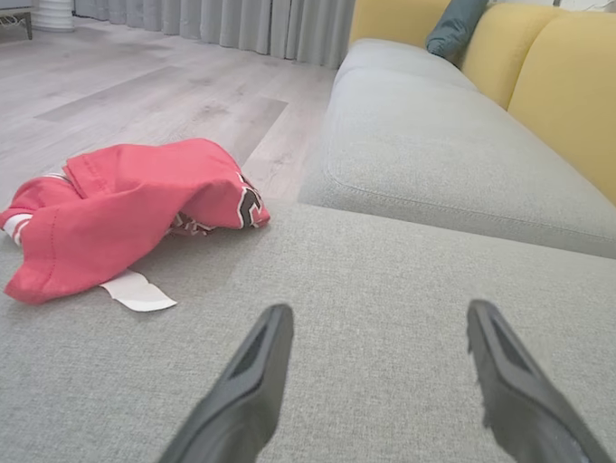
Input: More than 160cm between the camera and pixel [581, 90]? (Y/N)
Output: N
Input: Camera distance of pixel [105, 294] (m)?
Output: 0.305m
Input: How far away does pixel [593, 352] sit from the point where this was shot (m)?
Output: 0.287m
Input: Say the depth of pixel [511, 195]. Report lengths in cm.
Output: 65.9cm
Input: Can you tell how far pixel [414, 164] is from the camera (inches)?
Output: 27.5in
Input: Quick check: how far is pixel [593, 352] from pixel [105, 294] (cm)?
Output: 34.1cm
